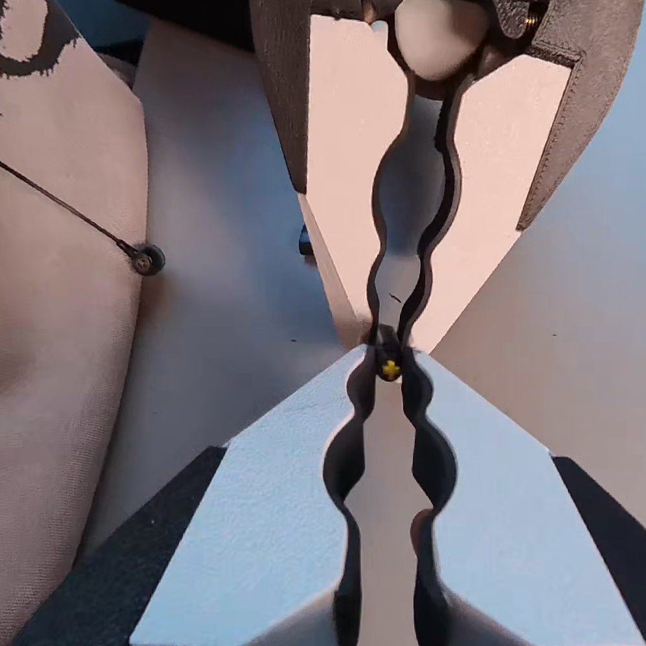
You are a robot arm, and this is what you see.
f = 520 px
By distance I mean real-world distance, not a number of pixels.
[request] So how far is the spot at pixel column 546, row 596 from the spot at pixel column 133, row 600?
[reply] roughly 2.1 inches
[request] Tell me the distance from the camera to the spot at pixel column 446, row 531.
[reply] roughly 2.9 inches
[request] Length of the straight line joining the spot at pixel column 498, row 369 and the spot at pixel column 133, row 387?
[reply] roughly 6.1 inches
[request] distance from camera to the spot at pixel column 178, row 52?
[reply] roughly 11.9 inches
